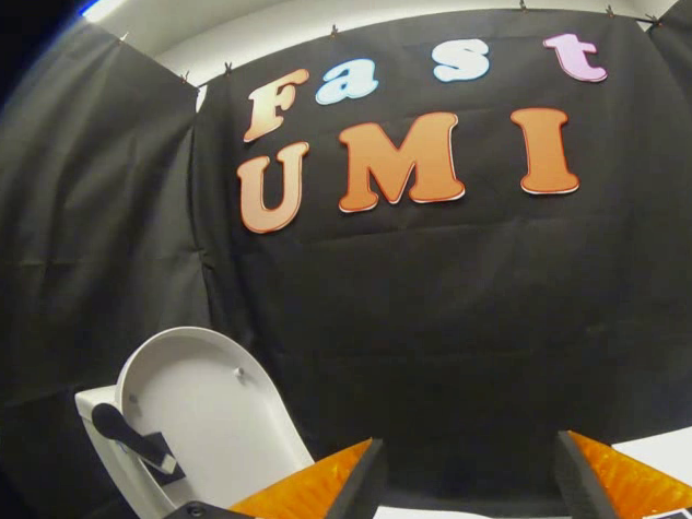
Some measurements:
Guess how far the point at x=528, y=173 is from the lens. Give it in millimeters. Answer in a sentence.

It's about 1024 mm away.

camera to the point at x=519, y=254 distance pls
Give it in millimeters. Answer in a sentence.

I'd estimate 1011 mm.

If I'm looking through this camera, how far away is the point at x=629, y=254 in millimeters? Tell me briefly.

Estimated at 848 mm.

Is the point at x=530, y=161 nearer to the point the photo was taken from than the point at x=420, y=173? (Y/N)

Y.

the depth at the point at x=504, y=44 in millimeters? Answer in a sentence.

The depth is 1119 mm.

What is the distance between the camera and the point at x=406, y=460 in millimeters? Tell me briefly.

Maybe 1155 mm.

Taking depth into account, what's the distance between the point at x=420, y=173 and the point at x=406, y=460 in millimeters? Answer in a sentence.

It comes to 1244 mm.

